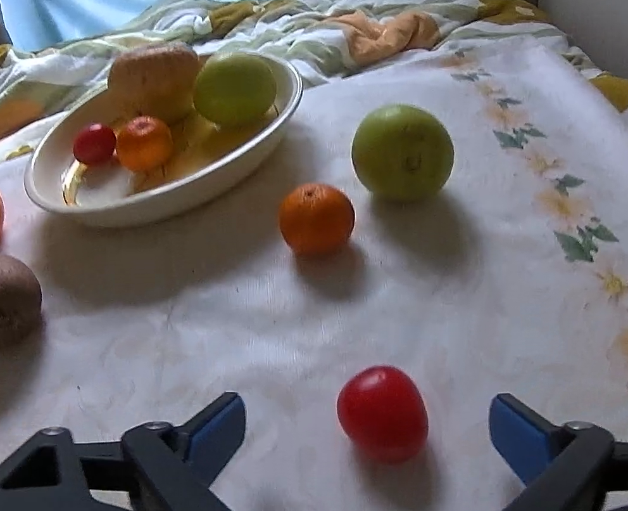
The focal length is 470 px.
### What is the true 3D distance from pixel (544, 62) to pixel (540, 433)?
Straight line: 0.353 m.

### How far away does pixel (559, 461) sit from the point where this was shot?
Somewhere near 0.070 m.

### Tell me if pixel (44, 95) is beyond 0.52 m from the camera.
Yep.

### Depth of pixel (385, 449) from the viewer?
0.130 m, roughly.

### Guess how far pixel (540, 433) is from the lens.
Approximately 0.091 m.

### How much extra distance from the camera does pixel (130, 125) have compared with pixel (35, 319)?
Estimated 0.060 m.

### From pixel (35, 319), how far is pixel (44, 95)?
They're about 0.818 m apart.

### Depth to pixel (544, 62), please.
It's roughly 0.340 m from the lens.

